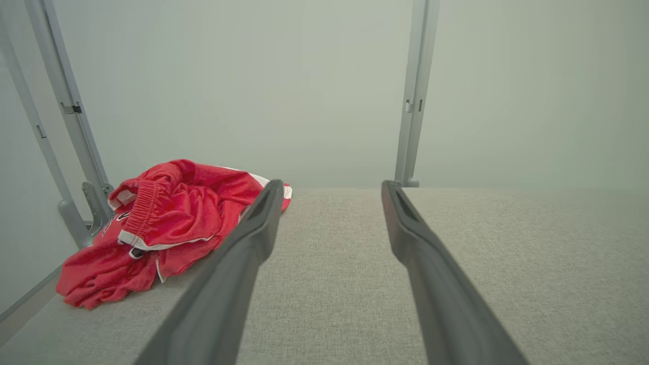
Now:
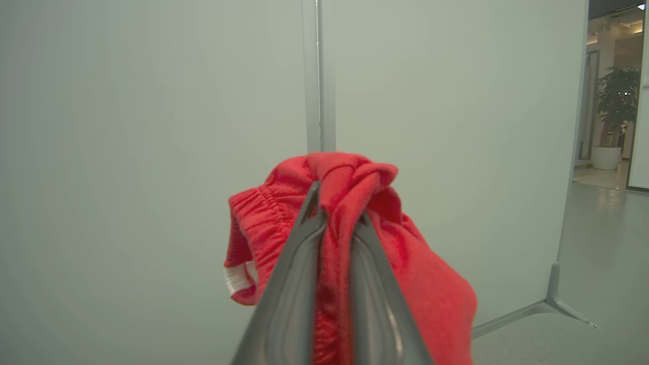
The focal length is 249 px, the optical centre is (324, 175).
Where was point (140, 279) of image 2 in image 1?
[276, 107]
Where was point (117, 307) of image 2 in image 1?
[261, 125]
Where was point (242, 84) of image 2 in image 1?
out of view
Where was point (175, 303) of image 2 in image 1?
[296, 130]
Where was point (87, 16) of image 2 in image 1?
out of view
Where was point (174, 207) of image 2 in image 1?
[302, 53]
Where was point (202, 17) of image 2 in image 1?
out of view
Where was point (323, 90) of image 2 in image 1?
out of view
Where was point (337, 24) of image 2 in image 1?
out of view
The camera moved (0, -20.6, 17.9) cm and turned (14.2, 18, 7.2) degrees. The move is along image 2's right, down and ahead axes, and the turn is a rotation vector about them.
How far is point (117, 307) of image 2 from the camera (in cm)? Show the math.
Match in image 1: (261, 125)
Lens distortion: too large to triangulate
Depth ≈ 48.9 cm
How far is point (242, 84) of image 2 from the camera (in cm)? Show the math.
Match in image 1: out of view, so can't triangulate
Depth ≈ 51.9 cm
